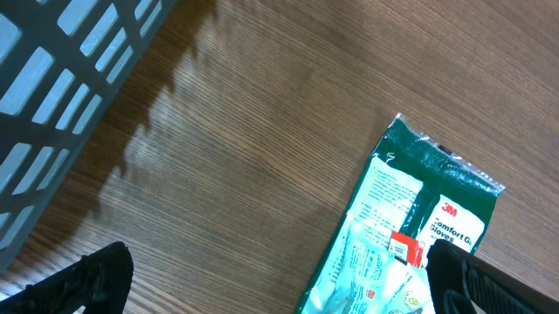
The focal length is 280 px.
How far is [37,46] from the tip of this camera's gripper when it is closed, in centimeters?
11.1

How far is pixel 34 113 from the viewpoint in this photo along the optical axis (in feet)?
0.379

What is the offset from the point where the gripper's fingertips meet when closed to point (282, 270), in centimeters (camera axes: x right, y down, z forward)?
(0.3, 6.0, 14.0)

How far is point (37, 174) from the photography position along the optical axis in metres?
0.147

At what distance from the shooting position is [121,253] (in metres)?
0.084

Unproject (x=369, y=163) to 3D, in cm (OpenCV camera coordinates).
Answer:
(8.0, 0.5, 25.5)

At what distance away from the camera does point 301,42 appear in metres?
0.258

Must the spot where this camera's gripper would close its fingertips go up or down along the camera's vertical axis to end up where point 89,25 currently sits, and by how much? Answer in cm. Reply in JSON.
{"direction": "up", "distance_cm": 9.0}

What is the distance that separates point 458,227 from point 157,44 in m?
0.307

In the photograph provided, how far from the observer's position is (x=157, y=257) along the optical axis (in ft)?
0.708

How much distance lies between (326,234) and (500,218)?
193 millimetres

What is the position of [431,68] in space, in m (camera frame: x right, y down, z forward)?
(0.154, -0.091, 0.287)

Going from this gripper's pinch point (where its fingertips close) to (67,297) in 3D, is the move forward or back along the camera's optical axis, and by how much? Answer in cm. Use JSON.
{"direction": "back", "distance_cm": 3.1}

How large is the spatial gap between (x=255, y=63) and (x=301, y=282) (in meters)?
0.192

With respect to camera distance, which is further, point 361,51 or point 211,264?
point 361,51

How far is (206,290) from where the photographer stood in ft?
0.727

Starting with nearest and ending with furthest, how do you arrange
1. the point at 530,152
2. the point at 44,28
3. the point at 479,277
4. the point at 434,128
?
the point at 479,277 < the point at 44,28 < the point at 434,128 < the point at 530,152

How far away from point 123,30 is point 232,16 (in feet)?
0.385

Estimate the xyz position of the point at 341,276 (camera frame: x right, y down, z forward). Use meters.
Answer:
(0.051, 0.099, 0.235)

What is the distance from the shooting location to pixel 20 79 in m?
0.098

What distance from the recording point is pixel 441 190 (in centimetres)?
26.0

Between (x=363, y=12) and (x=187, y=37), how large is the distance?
169 millimetres

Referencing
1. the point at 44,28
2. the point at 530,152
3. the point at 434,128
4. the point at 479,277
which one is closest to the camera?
the point at 479,277

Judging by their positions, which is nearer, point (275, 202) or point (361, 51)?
point (275, 202)

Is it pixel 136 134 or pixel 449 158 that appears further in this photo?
pixel 449 158

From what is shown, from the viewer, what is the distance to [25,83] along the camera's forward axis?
101 mm

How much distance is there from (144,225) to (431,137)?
270 millimetres
